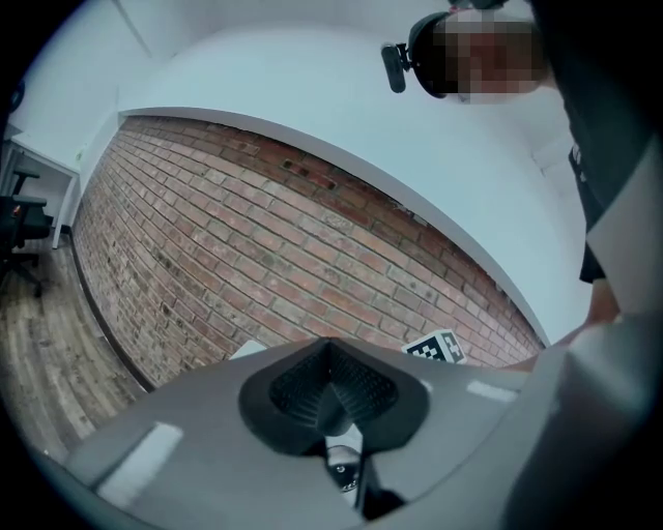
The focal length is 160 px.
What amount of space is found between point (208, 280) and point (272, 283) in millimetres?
247

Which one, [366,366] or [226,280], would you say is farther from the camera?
[226,280]

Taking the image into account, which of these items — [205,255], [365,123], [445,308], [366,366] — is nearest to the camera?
[366,366]

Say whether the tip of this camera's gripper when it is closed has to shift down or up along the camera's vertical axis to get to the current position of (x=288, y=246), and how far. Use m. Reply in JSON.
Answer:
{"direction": "up", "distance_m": 0.113}

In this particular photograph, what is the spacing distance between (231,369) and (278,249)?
1.570ft

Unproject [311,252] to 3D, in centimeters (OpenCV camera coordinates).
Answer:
(-6.6, -4.2, 51.5)

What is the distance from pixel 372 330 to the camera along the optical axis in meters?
0.516

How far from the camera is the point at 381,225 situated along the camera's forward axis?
54.1 centimetres

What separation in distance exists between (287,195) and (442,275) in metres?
0.671

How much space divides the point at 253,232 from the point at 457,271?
0.816 meters

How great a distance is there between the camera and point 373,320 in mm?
519

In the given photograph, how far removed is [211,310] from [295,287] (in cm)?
32.5

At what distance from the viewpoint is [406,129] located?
1.396 ft

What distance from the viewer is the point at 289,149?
20.85 inches

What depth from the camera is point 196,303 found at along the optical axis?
466 millimetres

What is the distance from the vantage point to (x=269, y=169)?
1.706 feet

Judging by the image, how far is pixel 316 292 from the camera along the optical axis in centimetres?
50.8

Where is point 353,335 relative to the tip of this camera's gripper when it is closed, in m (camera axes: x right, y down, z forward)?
(0.069, 0.192, 0.399)

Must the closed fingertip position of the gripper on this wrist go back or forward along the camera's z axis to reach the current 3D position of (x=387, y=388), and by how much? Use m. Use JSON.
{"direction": "back", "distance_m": 0.053}

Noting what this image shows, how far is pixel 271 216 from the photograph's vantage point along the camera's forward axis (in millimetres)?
511

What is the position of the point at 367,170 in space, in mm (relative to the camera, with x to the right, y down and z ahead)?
(112, -296, 441)

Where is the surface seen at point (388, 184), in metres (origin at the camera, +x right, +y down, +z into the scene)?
(0.183, -0.255, 0.451)

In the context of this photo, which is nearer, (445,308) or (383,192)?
(383,192)

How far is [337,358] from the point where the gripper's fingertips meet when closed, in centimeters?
1.8

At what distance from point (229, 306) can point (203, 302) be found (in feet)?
0.367

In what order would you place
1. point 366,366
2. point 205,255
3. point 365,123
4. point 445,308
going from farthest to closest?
point 445,308 → point 205,255 → point 365,123 → point 366,366
